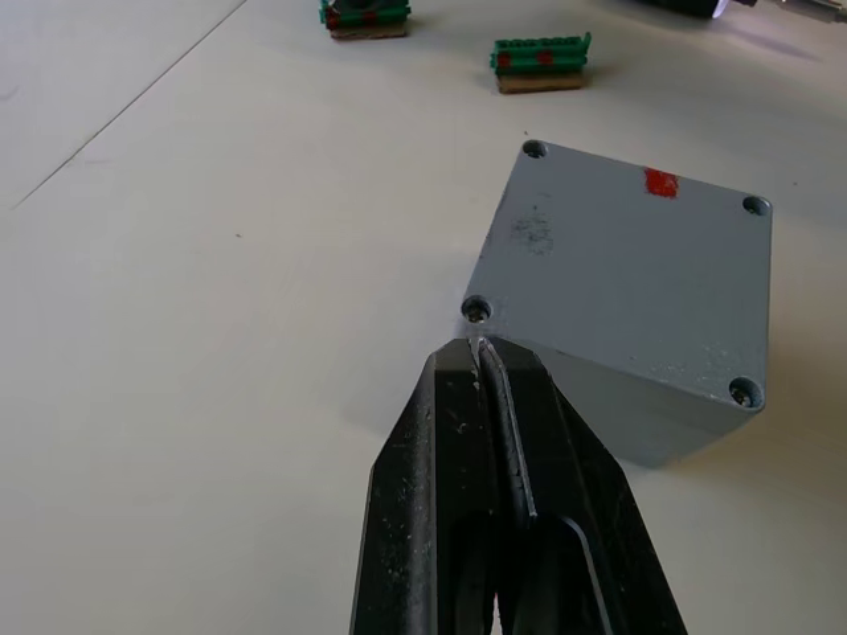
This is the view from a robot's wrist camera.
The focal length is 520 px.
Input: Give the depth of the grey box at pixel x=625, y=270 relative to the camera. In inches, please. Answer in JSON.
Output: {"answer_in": 5.5}
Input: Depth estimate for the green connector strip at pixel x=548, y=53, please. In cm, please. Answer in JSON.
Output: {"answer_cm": 25.1}
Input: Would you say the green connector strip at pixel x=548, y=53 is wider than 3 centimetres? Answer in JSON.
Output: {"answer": false}
